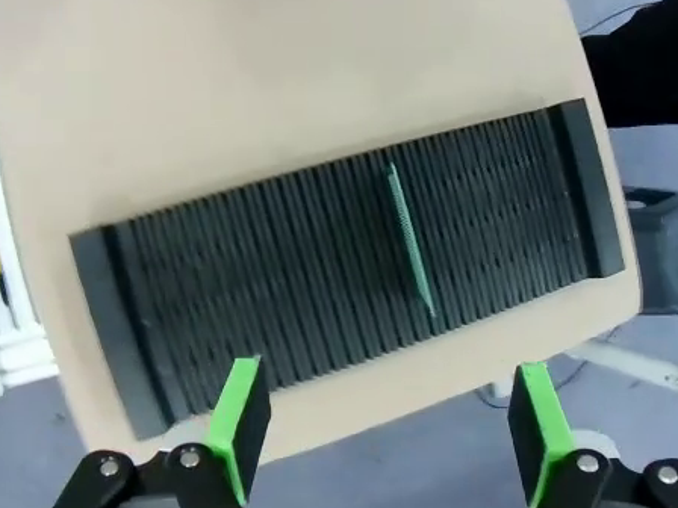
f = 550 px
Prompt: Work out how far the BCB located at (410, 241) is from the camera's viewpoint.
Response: 442 mm

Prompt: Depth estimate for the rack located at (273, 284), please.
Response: 448 mm

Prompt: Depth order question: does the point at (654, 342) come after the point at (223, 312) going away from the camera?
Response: yes

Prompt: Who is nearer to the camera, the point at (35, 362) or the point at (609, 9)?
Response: the point at (35, 362)

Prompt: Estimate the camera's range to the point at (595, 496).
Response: 84 mm

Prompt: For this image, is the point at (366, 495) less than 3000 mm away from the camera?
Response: yes

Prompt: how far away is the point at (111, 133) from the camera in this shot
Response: 440 mm

